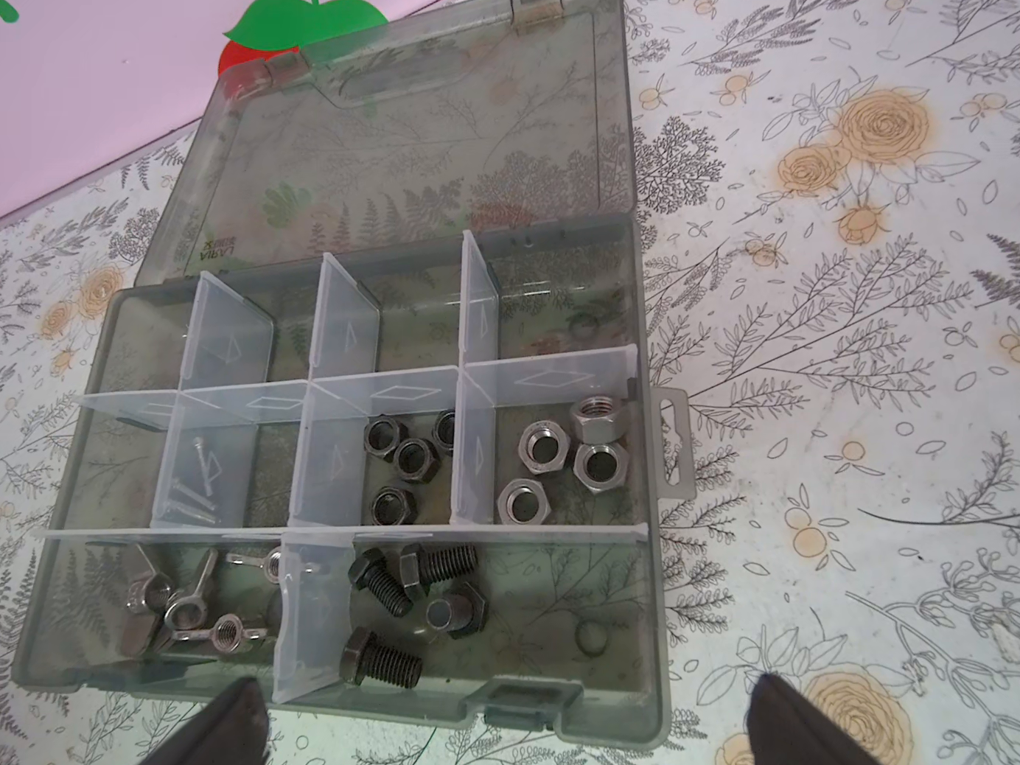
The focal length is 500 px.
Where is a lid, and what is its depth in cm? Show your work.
Location: (439, 124)
Opposite edges: (188, 158), (627, 93)
Size in pixels = sqrt((627 - 188)^2 + (158 - 93)^2) = 444 px
Real size: about 30.6 cm
Depth = focal length * real size / size in pixels = 500 * 30.6 / 444 = 34.5 cm
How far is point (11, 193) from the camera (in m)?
0.442
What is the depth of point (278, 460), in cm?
28.8
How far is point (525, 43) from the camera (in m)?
0.329
